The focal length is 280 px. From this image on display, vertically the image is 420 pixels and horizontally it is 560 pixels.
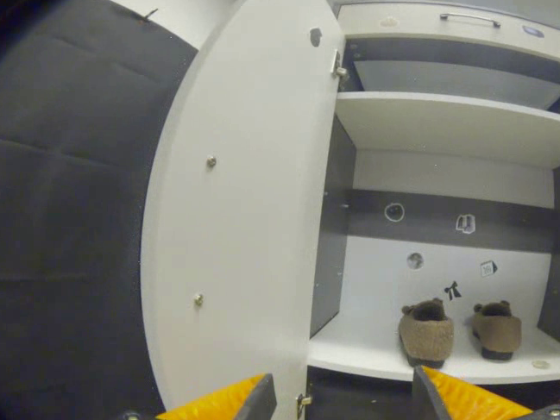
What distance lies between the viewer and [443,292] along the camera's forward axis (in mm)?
599

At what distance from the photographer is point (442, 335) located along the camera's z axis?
0.399 m

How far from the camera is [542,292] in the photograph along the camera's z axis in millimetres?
455

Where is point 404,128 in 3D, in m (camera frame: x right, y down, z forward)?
(0.268, -0.215, 0.551)

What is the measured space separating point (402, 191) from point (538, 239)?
0.425 meters

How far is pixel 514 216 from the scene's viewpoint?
20.84 inches

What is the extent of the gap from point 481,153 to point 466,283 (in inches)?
15.61

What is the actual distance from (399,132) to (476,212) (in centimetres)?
31.6

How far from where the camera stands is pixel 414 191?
0.671 metres

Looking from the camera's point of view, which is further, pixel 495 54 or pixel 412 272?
pixel 412 272

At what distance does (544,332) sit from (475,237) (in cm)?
37.5

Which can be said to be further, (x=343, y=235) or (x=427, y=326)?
(x=343, y=235)

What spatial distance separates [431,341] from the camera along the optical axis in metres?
0.400

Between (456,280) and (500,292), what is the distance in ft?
0.456

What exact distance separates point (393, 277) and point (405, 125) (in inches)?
17.51

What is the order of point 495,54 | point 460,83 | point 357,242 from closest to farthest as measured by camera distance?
point 495,54 < point 460,83 < point 357,242

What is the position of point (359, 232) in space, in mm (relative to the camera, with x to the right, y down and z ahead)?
(216, 69, 729)

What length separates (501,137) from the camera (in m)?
0.441

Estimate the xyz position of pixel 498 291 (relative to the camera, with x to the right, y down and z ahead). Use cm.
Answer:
(56.6, 23.5, 52.5)

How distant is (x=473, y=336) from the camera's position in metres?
0.472

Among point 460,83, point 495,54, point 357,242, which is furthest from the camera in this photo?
point 357,242

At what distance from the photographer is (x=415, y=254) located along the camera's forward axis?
650 mm
